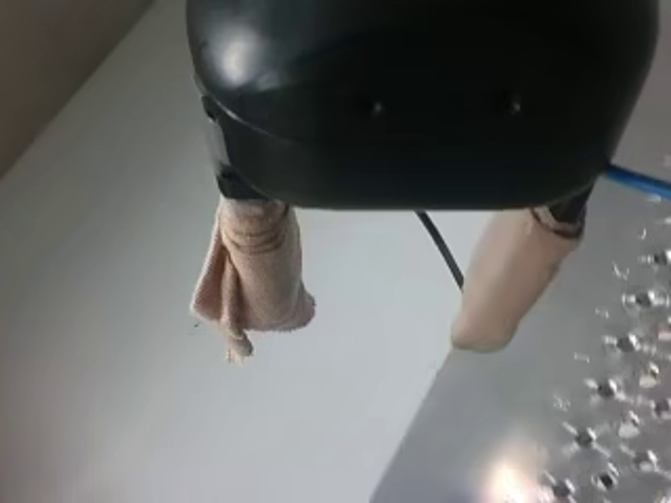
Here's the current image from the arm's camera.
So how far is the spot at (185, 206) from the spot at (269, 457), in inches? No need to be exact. 29 in.
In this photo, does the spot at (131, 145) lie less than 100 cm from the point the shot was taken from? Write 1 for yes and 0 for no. 0
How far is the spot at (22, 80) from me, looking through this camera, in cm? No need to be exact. 209 cm.
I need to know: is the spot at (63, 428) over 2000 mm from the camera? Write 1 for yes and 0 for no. 0
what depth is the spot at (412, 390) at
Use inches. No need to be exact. 41 in.
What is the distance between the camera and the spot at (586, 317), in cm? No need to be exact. 24 cm.
